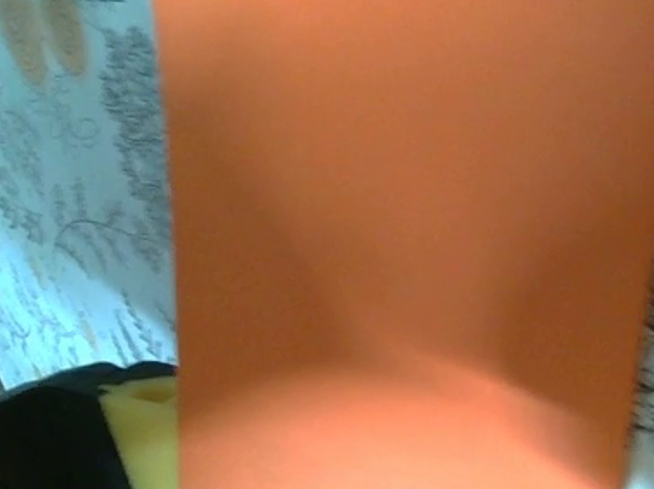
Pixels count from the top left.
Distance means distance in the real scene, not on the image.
Input: Length of the straight line joining point (504, 187) and point (635, 170)?
Output: Around 2.0 centimeters.
Input: Length of the straight line joining point (499, 54) and point (260, 275)?
Output: Around 7.0 centimeters.
Input: Length of the straight line joining point (163, 83) and point (333, 106)?
Output: Around 5.1 centimeters.
Input: So is point (333, 106) further from the camera than 20 centimeters, would you say?
Output: No.
Input: distance from camera to point (499, 54)?
Output: Depth: 8.7 centimeters.
Input: Do you think point (163, 83) or point (504, 187) is closer to the camera?
Output: Pretty sure it's point (504, 187).
Input: Which is nearer to the camera, would you say: point (260, 275) or point (635, 170)?
Output: The nearer one is point (635, 170).
Input: Compute the depth of point (570, 182) in camera coordinates.
Output: 8.4 centimeters.
